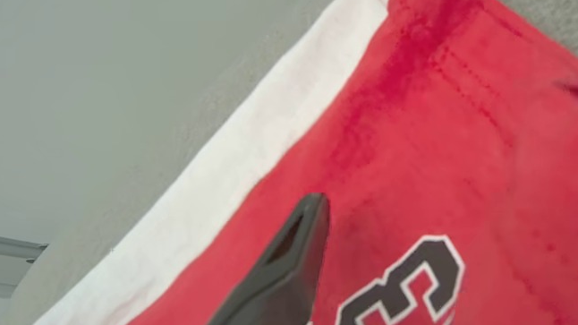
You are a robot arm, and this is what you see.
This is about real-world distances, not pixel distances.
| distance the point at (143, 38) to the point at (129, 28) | 2 centimetres |
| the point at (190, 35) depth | 64 centimetres |
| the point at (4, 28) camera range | 65 centimetres |
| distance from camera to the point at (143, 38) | 65 centimetres |
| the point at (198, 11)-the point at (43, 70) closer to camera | the point at (198, 11) |
